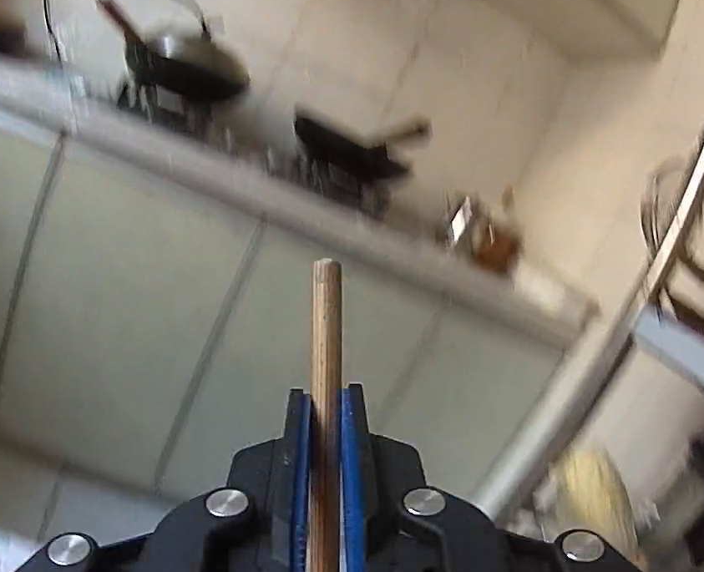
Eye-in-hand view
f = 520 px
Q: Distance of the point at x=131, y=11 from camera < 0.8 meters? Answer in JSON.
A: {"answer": false}
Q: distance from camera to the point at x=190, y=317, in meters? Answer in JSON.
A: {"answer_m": 0.922}
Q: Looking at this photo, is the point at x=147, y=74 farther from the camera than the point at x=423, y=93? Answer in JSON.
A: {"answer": false}
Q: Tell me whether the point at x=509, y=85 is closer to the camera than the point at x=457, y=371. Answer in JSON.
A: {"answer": false}
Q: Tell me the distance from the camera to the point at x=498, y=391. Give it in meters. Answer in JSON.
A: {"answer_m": 1.141}
